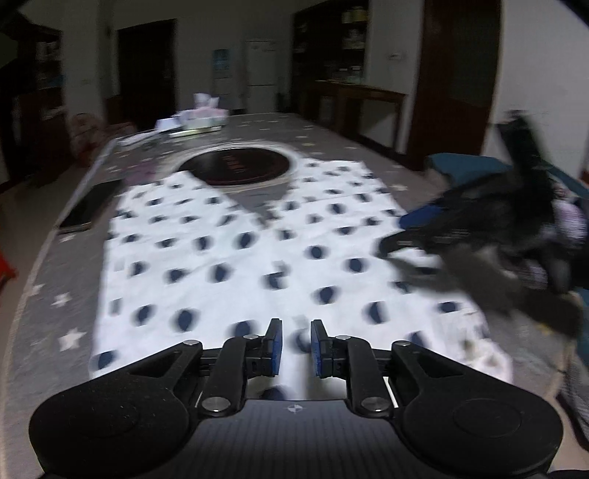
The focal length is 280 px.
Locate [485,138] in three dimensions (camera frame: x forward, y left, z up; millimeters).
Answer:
(1565, -1437, 913)

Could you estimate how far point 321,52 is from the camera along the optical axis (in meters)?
3.230

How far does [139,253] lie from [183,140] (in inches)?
20.66

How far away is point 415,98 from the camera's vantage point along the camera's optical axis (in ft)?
6.678

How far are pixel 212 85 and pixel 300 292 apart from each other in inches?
193.23

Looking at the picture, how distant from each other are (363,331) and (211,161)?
0.464 metres

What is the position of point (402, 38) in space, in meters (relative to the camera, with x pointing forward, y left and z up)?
(1.854, -1.037, 2.144)

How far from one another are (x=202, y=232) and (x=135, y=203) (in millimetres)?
147

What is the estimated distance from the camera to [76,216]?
0.318 metres

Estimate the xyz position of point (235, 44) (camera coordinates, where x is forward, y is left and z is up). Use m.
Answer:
(3.502, 1.028, 3.638)

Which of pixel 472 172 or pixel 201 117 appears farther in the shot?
pixel 472 172

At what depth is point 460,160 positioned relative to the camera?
117.0 cm

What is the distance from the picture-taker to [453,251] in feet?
0.981

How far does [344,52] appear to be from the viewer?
279.9 cm

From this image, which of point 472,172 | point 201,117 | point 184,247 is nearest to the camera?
point 184,247

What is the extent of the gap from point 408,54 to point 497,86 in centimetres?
101.9

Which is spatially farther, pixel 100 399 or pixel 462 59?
pixel 462 59

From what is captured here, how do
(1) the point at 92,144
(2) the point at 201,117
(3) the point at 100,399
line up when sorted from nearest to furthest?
(3) the point at 100,399 → (2) the point at 201,117 → (1) the point at 92,144

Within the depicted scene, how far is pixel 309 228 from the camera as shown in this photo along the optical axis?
304 millimetres

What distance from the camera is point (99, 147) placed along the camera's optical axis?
8.100 ft

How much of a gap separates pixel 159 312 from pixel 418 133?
8.678ft

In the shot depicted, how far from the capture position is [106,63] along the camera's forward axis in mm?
2605

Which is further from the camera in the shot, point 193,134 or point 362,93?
point 362,93
